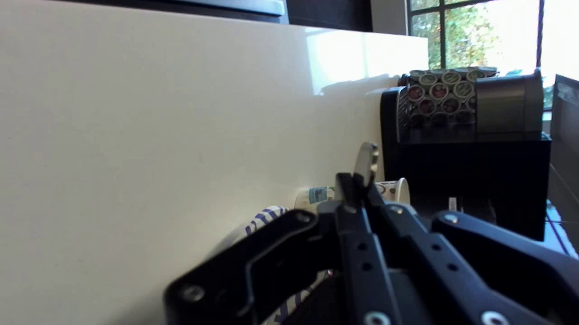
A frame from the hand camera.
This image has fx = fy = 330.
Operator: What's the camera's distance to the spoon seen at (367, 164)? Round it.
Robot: roughly 15 centimetres
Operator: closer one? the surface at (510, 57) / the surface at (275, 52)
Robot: the surface at (275, 52)
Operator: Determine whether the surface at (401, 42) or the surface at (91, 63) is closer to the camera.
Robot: the surface at (91, 63)
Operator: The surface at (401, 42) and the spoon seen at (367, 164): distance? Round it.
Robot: roughly 102 centimetres
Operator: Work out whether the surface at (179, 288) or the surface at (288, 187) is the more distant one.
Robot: the surface at (288, 187)
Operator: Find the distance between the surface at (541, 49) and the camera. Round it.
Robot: roughly 329 centimetres
